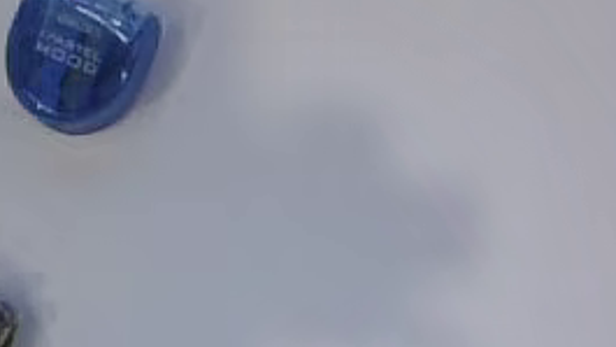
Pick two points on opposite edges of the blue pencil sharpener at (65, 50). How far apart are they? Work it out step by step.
Physical span ≈ 3.7 cm
Opposite edges: (12, 29), (142, 81)
Span in the image = √((142 - 12)² + (81 - 29)²) = 140 px
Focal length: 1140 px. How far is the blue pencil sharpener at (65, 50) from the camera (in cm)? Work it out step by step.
Distance = focal length × physical span / span in the image = 1140 × 3.7 / 140 = 30.1 cm
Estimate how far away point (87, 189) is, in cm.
32.0
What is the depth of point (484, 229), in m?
0.308
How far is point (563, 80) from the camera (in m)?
0.307
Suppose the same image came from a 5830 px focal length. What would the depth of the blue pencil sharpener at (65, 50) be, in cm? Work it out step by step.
Distance = focal length × physical span / span in the image = 5830 × 3.7 / 140 = 154.1 cm
